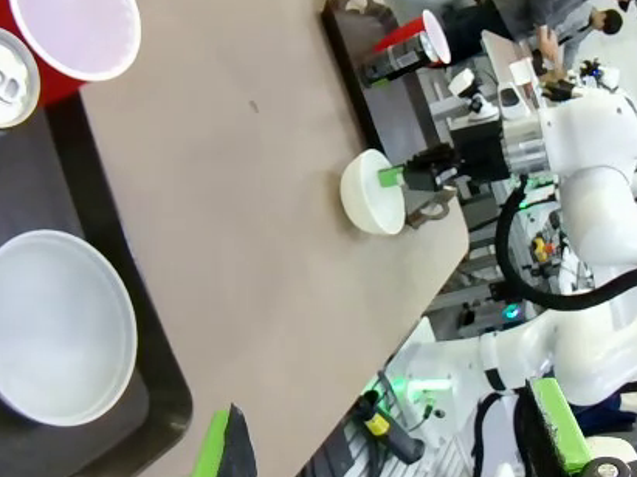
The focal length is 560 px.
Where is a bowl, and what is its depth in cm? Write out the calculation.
Position in the image: (375, 206)
Opposite edges: (355, 159), (388, 234)
Apparent span = √((388 - 355)² + (234 - 159)²) = 82 px
Actual span ≈ 11.1 cm
Depth = focal length · actual span / apparent span = 560 · 11.1 / 82 = 75.8 cm
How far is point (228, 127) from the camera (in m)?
0.580
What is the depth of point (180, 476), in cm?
42.6
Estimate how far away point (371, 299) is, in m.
0.751
